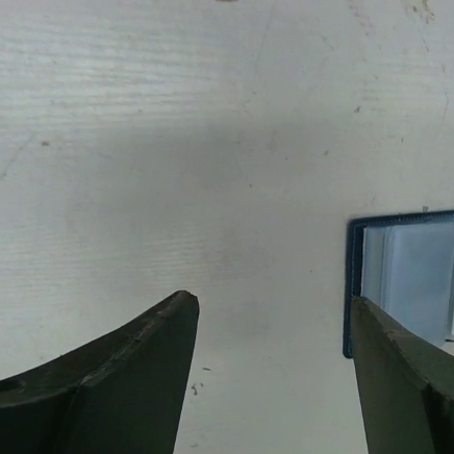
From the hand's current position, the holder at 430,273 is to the right.
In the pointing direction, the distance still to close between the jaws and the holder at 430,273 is 0.108m.
